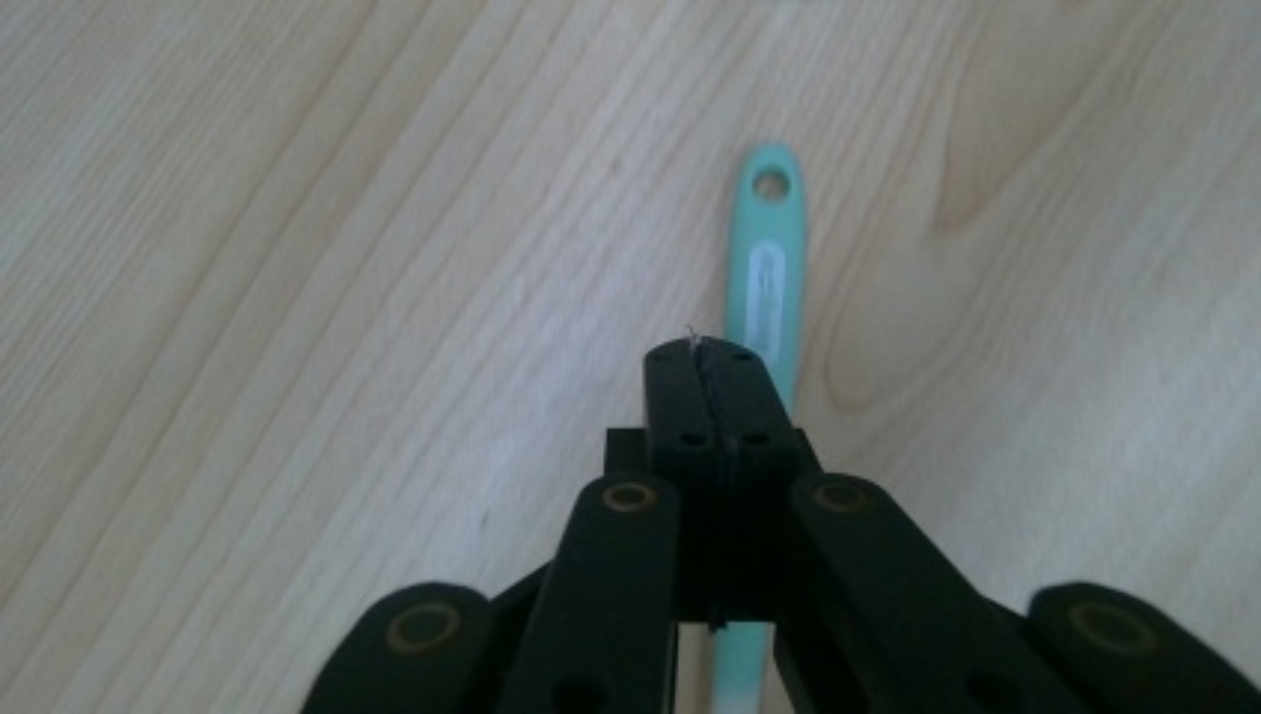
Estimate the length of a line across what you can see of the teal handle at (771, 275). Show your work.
Real size ≈ 1.4 cm
Edges: (730, 274), (802, 277)
Size in pixels = √((802 − 730)² + (277 − 274)²) = 72 px
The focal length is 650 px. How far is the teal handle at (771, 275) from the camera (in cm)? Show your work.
Distance = focal length × real size / size in pixels = 650 × 1.4 / 72 = 12.6 cm
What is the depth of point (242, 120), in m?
0.144
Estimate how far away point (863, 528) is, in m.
0.068
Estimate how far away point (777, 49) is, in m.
0.135
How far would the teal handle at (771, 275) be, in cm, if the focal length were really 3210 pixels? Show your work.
Distance = focal length × real size / size in pixels = 3210 × 1.4 / 72 = 62.4 cm
